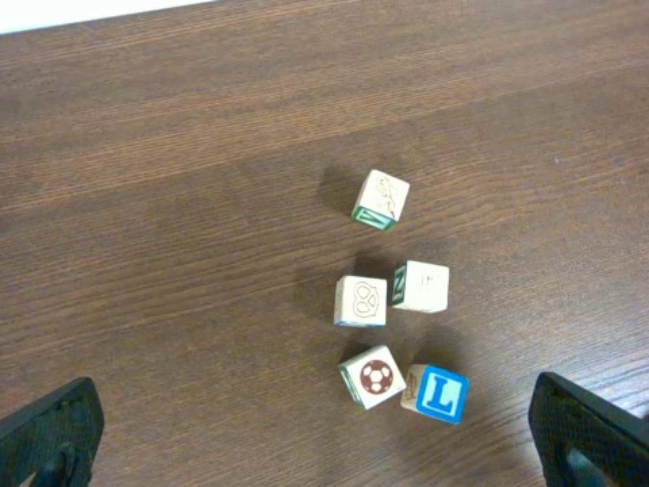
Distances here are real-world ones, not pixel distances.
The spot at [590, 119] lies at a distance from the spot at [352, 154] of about 9.0 in.
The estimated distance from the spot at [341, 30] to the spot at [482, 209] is 7.8 in.
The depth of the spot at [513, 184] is 14.5 in.
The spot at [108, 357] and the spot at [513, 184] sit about 13.2 in from each other.
